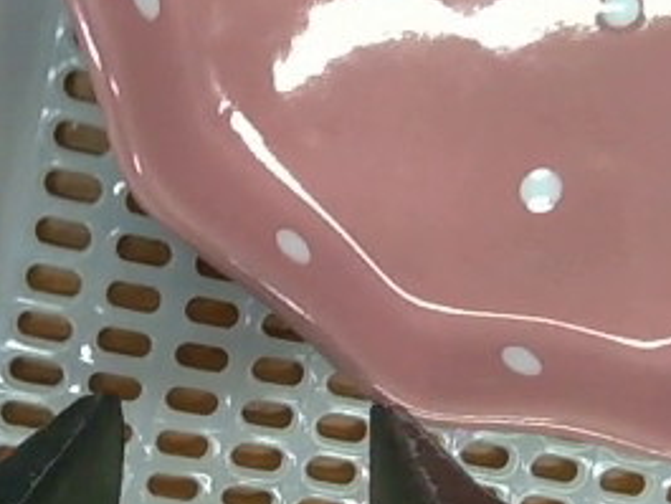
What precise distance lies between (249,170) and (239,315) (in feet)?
0.163

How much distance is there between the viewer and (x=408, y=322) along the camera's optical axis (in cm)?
16.1

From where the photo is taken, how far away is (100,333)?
19.3cm

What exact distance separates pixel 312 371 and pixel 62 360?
50mm

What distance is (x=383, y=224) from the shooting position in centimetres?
16.1

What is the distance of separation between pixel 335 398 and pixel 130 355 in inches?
1.67

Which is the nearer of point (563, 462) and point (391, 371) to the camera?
point (391, 371)

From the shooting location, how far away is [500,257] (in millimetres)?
165

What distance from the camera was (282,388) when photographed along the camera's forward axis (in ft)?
0.657

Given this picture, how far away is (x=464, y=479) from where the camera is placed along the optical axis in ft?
0.356

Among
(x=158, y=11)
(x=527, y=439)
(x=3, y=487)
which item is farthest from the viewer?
(x=527, y=439)

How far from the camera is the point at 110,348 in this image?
0.195 meters

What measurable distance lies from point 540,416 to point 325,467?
59 mm

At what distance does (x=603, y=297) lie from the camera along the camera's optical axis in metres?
0.168

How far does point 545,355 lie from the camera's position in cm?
16.5

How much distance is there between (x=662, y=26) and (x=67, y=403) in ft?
0.427

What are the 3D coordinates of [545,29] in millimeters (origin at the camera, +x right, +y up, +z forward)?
(34, 36, 160)

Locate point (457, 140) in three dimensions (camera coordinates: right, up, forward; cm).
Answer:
(2.0, 1.8, 16.1)

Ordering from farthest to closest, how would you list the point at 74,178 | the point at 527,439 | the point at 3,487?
the point at 527,439, the point at 74,178, the point at 3,487

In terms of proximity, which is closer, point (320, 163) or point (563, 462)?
point (320, 163)

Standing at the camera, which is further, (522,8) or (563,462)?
(563,462)

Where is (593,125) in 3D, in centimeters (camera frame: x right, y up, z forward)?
(4.2, 2.1, 16.4)

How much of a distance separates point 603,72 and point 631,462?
0.093m
